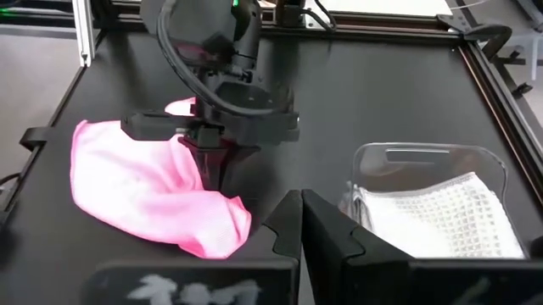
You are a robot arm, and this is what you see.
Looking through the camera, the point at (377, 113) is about 46 cm away.
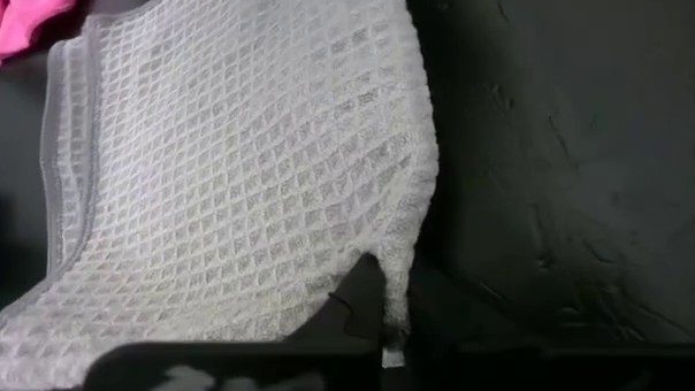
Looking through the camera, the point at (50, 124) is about 22 cm away.
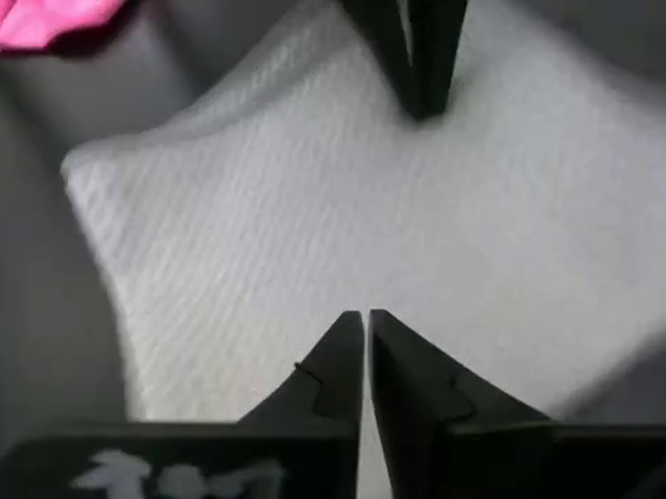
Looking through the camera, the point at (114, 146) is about 24 cm away.
